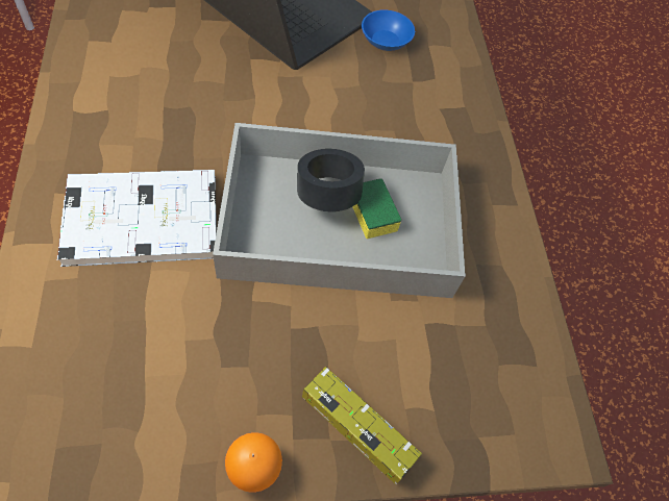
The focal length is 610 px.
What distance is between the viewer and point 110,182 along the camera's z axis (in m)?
1.01

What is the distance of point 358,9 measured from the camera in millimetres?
1310

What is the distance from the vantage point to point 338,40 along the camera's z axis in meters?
1.26

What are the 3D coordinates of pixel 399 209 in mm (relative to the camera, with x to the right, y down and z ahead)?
(114, -71, 1063)

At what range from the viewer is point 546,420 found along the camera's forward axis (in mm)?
897

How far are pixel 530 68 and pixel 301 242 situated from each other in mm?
1714

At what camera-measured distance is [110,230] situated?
3.173 feet

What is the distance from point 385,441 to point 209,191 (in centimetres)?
49.5

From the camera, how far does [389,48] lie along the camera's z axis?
4.051ft

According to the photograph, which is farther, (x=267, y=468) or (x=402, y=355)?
(x=402, y=355)

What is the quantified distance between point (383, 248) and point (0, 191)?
1.39 m

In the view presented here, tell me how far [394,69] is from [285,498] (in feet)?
2.77

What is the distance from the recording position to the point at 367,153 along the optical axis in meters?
1.08

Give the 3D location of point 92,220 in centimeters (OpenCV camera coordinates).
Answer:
(-38.6, -4.8, 97.4)

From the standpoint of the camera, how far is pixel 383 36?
1285 mm

